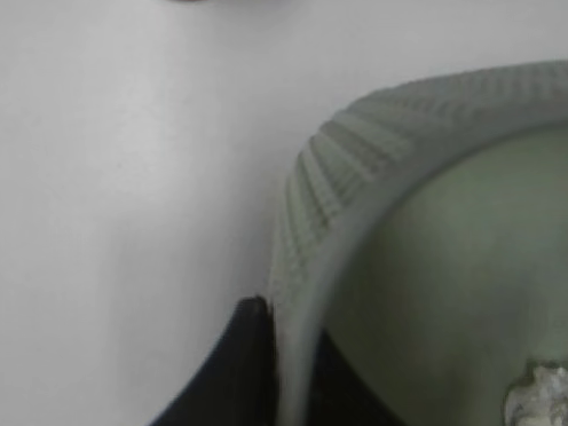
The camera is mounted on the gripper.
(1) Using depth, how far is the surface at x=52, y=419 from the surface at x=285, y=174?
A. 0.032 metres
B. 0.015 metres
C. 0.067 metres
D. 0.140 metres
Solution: D
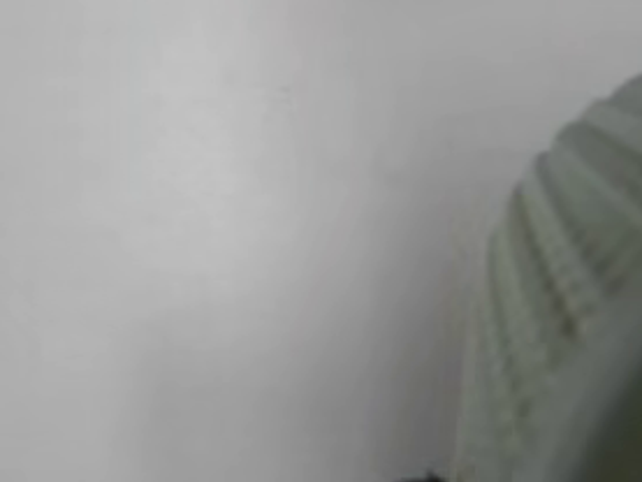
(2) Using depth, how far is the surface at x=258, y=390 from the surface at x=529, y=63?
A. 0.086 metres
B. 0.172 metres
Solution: A
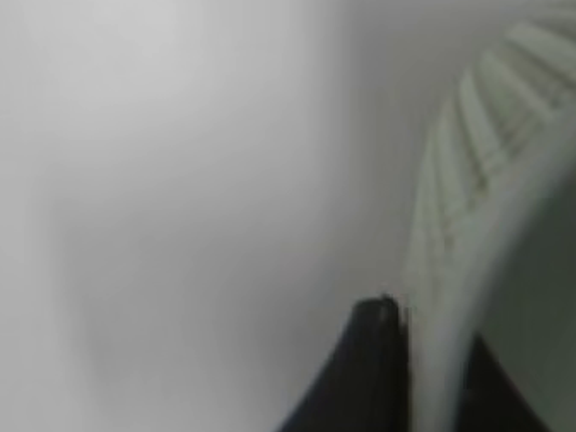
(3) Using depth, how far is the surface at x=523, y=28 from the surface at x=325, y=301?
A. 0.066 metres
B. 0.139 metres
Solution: A
